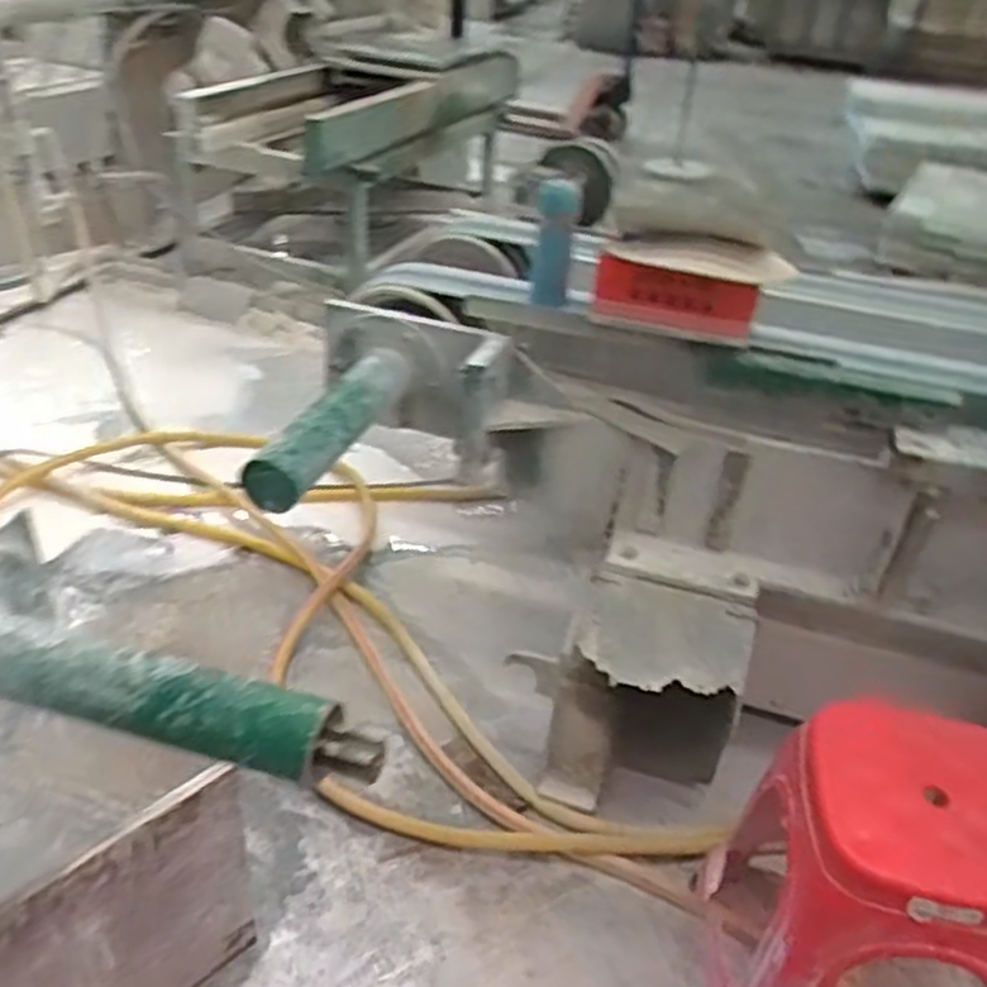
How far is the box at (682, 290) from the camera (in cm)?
134.7
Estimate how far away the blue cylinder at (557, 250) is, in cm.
144.1
